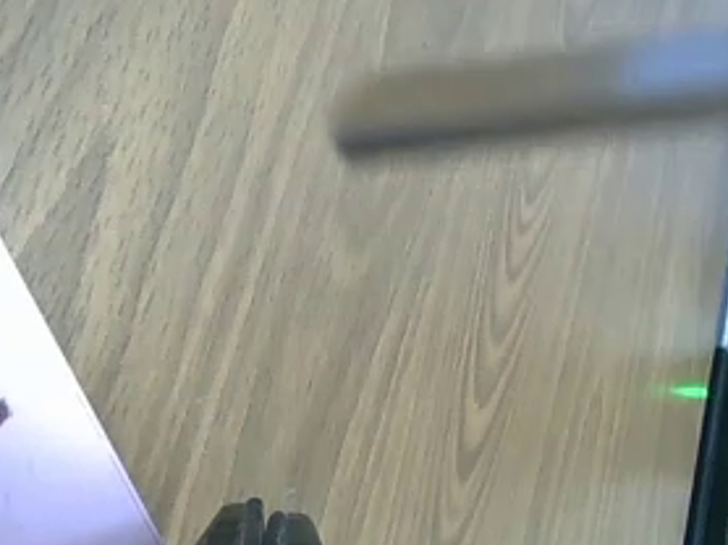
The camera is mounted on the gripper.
Prompt: Guess how far point (51, 51) is from the lens. I need it in mm.
Response: 159

Prompt: what depth is point (566, 488) at
I need it in mm.
Response: 317

Prompt: Point (443, 11) or point (331, 457): which one is farther away from the camera?
Response: point (443, 11)

Prompt: Distance, point (443, 11) to point (422, 279)? I need it in mm.
Response: 69

Prompt: Determine whether point (187, 239) or point (422, 279) is closer to the camera.
Response: point (187, 239)

